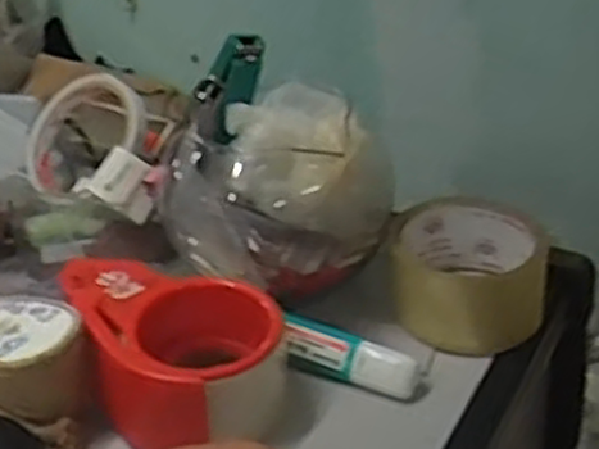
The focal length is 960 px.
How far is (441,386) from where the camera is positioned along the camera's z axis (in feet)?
1.747

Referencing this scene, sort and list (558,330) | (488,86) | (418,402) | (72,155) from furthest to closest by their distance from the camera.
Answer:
(488,86) → (72,155) → (558,330) → (418,402)

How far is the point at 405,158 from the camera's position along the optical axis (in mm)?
1576

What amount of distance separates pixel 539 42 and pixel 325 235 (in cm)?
95.8

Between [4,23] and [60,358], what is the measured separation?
109.8cm

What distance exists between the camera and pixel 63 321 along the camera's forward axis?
0.501 metres

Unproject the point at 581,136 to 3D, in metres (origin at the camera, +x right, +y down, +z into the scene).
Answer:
(0.442, -0.138, 1.521)

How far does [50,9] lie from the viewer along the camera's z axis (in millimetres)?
1608

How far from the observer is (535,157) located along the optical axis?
5.128ft

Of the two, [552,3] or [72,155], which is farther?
[552,3]

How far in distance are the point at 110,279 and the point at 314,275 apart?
0.376 ft

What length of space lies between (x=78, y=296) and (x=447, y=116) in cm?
108.9

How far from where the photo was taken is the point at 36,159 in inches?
25.43

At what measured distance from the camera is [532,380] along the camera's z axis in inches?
23.62

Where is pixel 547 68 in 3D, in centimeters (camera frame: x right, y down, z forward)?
(37.0, -23.3, 144.5)

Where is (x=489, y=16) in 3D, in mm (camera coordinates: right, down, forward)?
(270, -297, 1370)

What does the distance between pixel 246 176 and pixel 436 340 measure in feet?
0.473

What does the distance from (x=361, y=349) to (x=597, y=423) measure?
26.50 inches

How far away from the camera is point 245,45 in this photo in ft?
1.860

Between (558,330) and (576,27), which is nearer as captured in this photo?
(558,330)

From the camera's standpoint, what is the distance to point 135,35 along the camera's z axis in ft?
5.231

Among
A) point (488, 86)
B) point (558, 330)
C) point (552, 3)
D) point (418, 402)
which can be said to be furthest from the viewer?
point (488, 86)

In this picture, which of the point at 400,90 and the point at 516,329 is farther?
the point at 400,90
